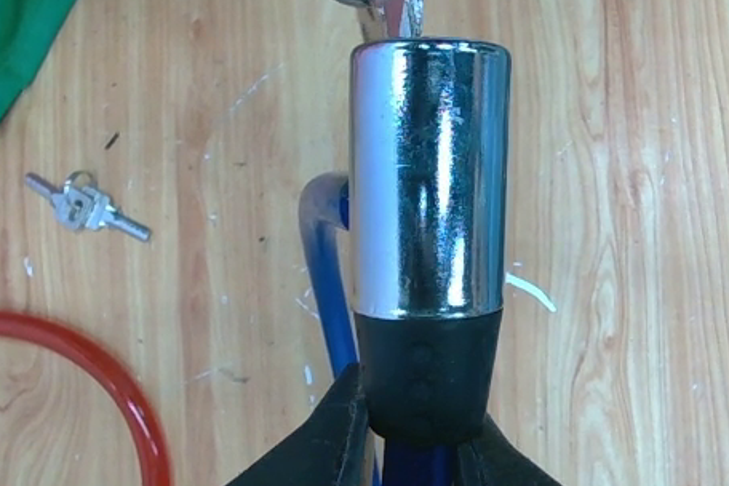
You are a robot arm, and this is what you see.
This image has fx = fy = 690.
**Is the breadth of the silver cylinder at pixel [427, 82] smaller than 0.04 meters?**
yes

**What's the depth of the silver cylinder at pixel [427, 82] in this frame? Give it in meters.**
0.095

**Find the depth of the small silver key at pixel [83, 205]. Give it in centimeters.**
33.1

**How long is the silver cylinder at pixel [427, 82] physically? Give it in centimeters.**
3.9

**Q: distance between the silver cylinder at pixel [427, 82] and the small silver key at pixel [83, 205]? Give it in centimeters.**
28.9

